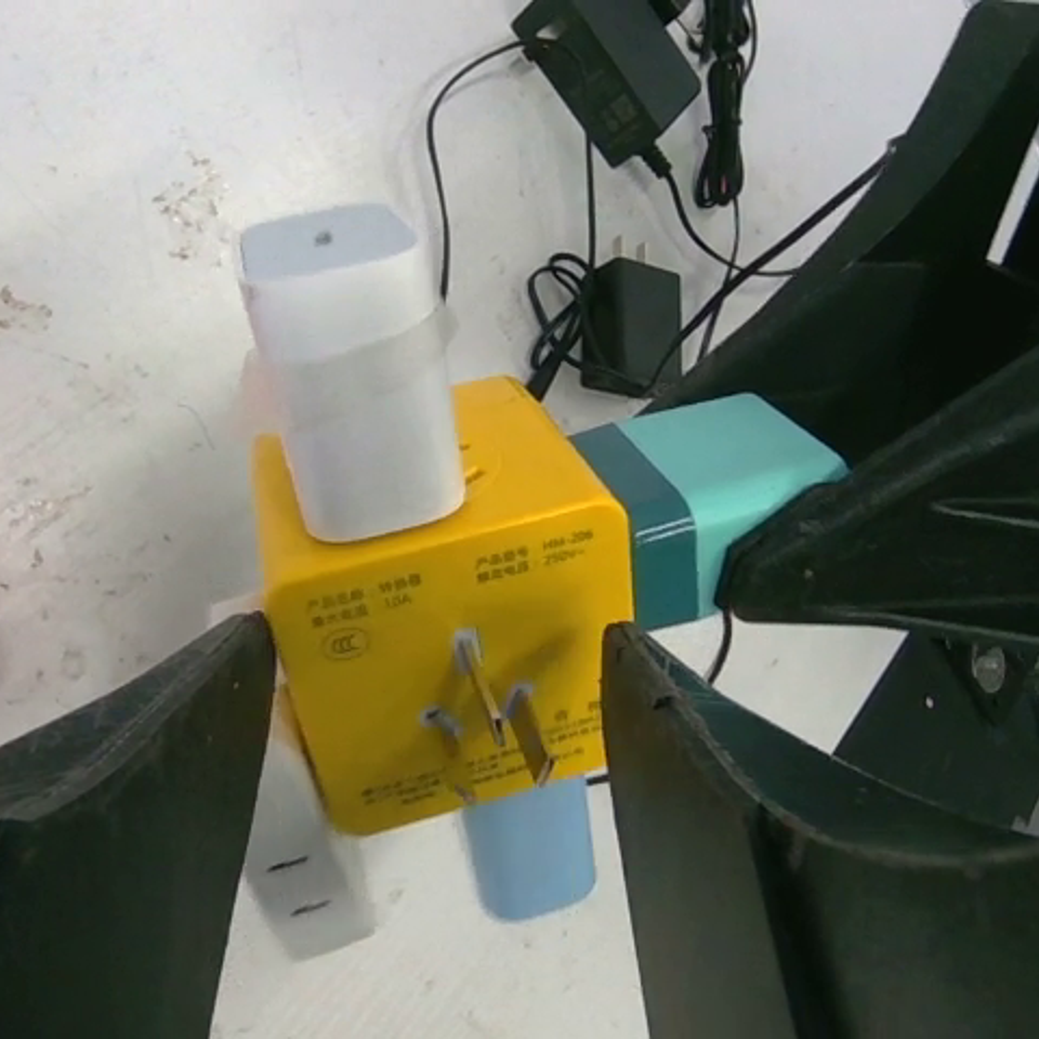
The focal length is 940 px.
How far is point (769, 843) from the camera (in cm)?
6.7
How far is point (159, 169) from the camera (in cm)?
30.6
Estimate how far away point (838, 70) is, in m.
0.503
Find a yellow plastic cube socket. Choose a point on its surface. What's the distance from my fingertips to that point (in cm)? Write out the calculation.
Where the fingertips would meet: at (434, 637), depth ≈ 14.9 cm
Yellow plastic cube socket: at (514, 572), depth ≈ 15.0 cm
Forward = object depth - fingertip depth = 15.0 - 14.9 = 0.1 cm
Right of the fingertips ≈ 1.3 cm
Down from the fingertips ≈ -1.0 cm
Distance = √(forward² + right² + down²) = √(0.1² + 1.3² + (-1.0)²) = 1.6 cm
